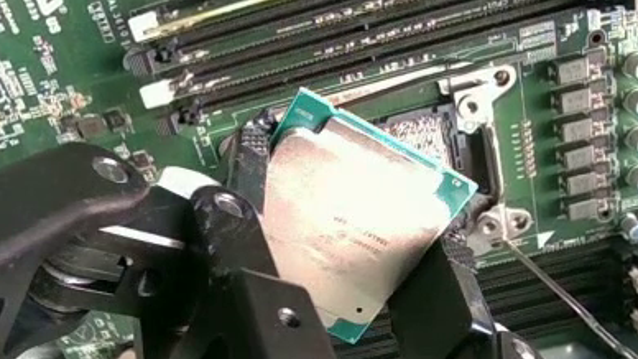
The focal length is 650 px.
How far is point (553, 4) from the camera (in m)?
0.204
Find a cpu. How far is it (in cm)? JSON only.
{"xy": [351, 229], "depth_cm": 14.3}
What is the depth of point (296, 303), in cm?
9.5
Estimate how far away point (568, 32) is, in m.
0.209
